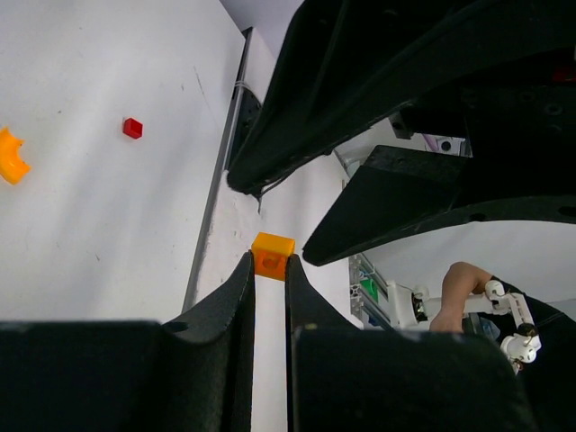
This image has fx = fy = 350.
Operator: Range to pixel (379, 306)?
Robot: 0.978 m
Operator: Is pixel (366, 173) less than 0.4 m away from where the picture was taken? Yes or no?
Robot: yes
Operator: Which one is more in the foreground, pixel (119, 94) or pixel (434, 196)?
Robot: pixel (434, 196)
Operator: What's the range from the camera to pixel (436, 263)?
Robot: 1.680 m
